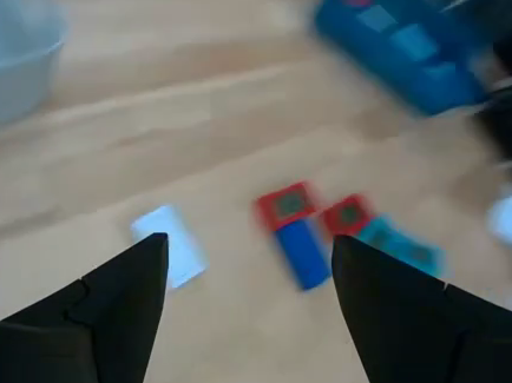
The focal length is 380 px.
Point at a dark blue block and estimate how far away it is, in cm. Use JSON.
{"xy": [295, 236], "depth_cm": 36.6}
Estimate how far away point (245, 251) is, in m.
0.355
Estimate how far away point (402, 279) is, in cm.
7.6
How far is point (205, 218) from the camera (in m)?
0.351
